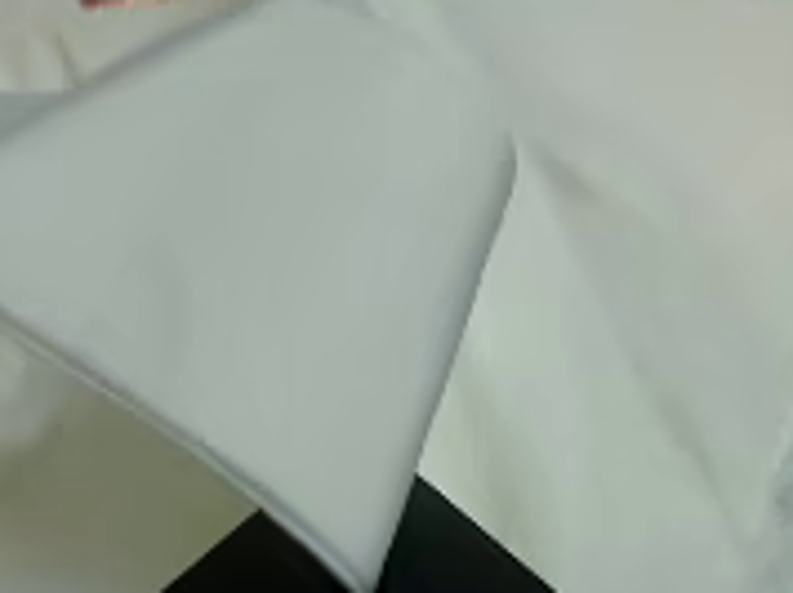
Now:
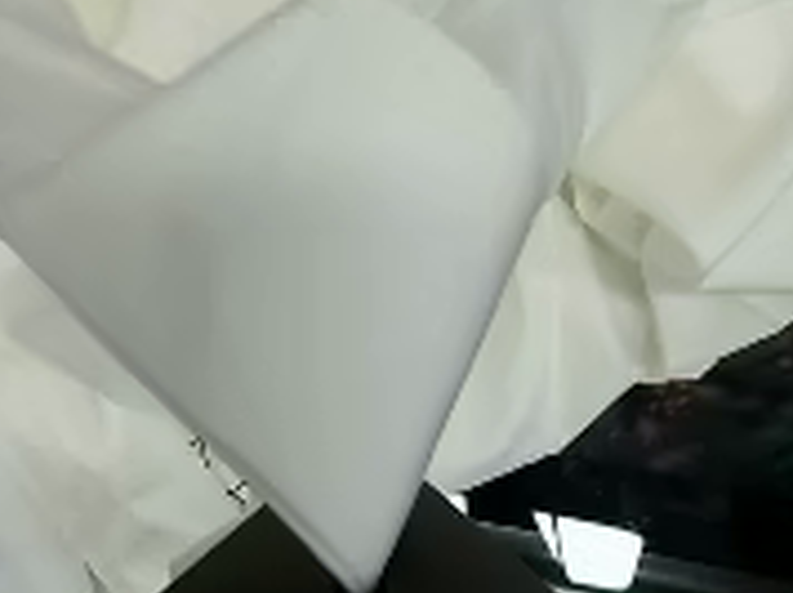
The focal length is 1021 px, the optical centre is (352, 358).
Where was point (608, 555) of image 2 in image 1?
out of view
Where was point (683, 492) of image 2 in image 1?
out of view
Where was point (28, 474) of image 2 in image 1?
out of view
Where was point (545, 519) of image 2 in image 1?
out of view
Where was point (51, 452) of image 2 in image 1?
out of view
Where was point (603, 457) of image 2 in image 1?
out of view
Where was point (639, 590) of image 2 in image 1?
out of view
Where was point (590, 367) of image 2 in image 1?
out of view
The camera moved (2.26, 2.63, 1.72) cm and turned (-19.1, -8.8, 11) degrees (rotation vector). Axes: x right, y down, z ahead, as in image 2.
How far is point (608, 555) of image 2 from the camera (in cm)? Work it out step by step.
Match in image 1: out of view, so can't triangulate
Estimated depth ≈ 50.4 cm
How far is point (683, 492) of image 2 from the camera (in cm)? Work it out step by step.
Match in image 1: out of view, so can't triangulate
Estimated depth ≈ 49.1 cm
